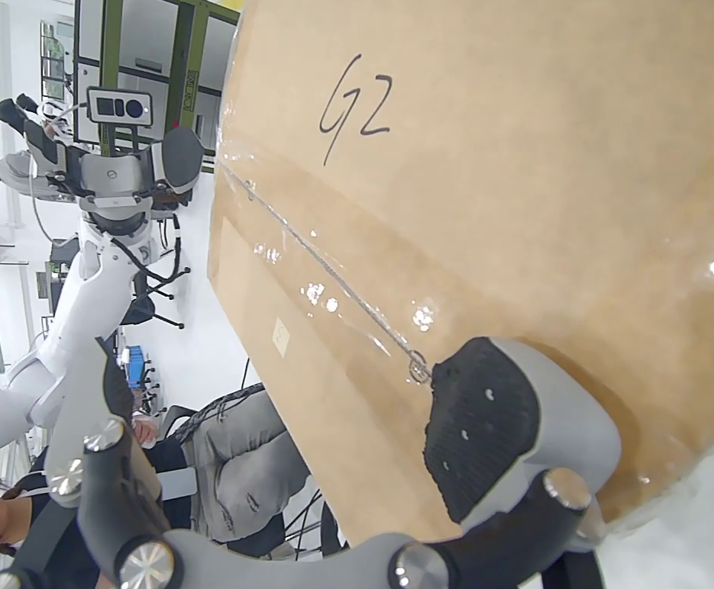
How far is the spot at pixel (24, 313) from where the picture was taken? Close to 457 centimetres.
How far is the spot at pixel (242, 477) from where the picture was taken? Close to 84 centimetres.
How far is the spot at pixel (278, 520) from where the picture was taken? Close to 90 centimetres.
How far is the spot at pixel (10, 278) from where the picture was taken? Close to 449 centimetres.
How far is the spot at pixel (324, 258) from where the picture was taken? Close to 17 centimetres.
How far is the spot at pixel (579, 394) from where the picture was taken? Close to 8 centimetres.
